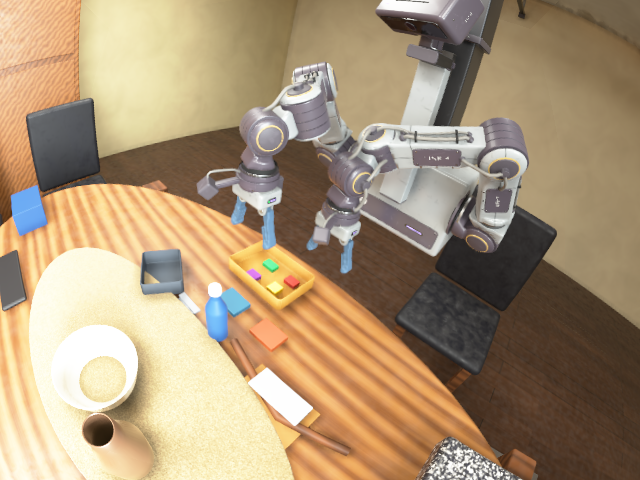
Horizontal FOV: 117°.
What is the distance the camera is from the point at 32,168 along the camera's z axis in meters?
1.623

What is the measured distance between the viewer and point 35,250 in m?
0.753

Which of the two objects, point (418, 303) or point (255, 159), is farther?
point (418, 303)

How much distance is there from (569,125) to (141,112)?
4.721 meters

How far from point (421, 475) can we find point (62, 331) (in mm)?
863

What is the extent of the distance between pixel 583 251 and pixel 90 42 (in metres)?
5.717

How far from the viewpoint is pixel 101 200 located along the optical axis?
1.046 metres

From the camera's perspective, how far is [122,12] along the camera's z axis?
7.032ft

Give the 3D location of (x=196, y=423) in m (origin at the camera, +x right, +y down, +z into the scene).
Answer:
(-0.249, 0.370, 0.521)

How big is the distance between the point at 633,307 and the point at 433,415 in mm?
3873

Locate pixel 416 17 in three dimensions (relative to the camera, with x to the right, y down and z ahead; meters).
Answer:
(0.153, -0.354, 0.392)

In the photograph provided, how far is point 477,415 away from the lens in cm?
141.6

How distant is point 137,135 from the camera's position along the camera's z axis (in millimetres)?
3151

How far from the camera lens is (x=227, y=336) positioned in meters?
0.725

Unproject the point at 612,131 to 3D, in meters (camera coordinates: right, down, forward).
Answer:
(2.962, -1.099, 2.033)

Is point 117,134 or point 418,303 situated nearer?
point 418,303

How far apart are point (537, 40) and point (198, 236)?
3547mm

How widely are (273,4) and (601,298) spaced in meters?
5.727

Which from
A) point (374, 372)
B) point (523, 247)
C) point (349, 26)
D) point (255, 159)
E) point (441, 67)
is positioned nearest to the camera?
point (255, 159)

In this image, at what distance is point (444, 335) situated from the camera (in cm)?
127.9

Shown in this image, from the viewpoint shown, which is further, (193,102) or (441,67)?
(193,102)

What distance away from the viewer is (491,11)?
452 millimetres

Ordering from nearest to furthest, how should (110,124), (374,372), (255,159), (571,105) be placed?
(255,159), (374,372), (571,105), (110,124)
